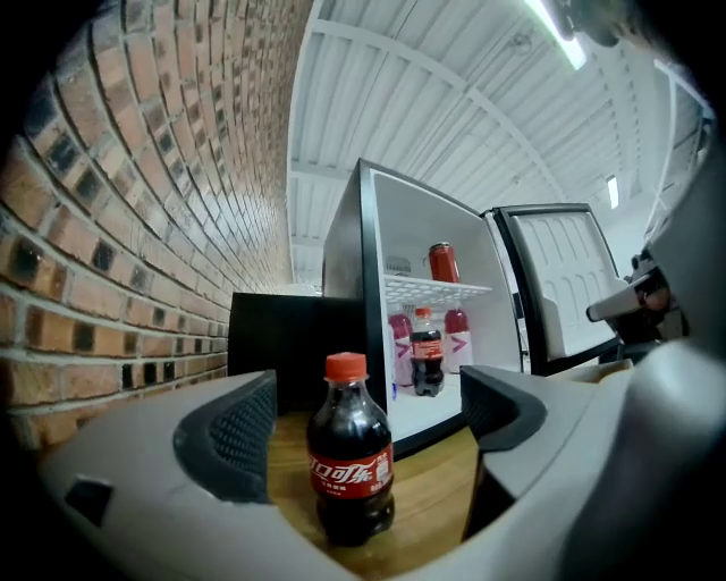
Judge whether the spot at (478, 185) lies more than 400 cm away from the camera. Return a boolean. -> False
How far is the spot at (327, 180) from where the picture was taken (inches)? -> Approximately 73.3 in.
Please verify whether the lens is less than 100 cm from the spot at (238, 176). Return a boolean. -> True
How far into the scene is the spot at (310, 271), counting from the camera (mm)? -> Approximately 4054 mm.
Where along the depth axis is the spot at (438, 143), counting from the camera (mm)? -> Approximately 1441 mm.
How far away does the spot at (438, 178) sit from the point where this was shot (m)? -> Approximately 1.906 m.
